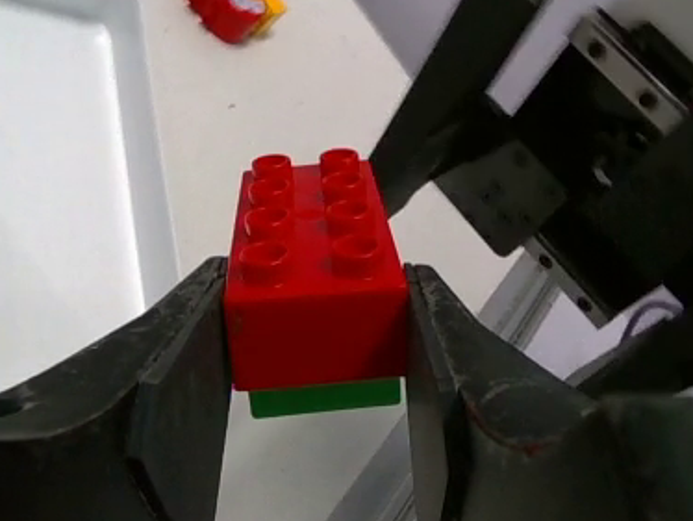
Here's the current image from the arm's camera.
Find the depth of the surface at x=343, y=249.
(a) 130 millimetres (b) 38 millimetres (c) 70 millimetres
a

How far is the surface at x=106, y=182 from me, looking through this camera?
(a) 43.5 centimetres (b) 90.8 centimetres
a

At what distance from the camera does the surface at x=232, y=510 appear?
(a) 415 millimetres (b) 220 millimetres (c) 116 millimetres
a

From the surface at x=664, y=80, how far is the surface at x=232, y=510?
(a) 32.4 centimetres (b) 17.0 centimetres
a

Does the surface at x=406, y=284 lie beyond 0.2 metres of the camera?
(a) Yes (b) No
b

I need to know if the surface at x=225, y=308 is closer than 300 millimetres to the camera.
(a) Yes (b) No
a

